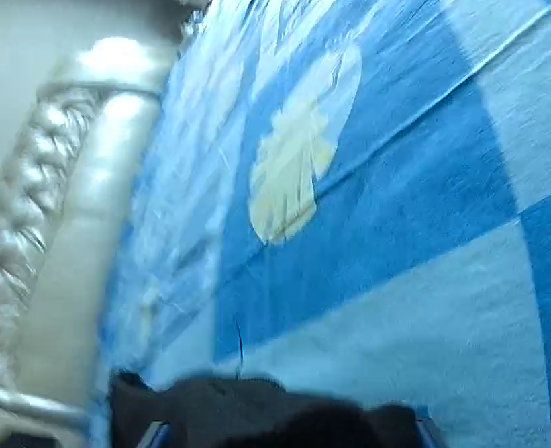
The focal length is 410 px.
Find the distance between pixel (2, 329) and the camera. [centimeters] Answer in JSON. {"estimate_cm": 103.3}
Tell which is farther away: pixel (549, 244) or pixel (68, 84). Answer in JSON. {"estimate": "pixel (68, 84)"}
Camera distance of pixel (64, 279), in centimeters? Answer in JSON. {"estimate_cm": 116.0}
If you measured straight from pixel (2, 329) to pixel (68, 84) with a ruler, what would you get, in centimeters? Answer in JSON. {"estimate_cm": 106.1}
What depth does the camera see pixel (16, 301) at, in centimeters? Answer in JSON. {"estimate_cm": 109.2}
